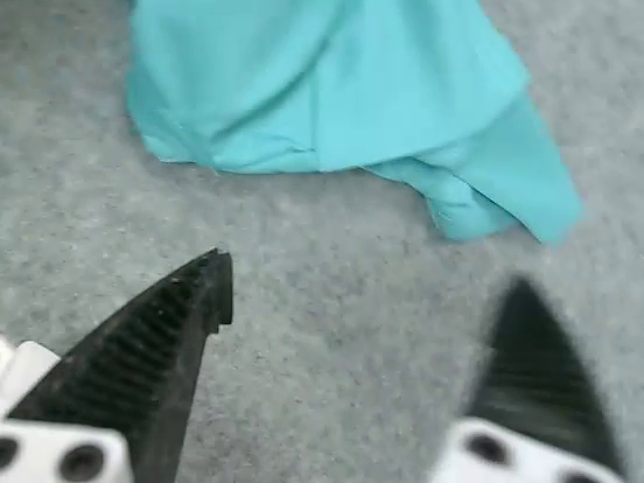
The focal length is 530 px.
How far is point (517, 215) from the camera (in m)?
0.266
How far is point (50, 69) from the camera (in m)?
0.203
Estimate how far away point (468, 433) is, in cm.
7.6
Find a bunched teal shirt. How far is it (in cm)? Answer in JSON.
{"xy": [328, 51], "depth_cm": 22.4}
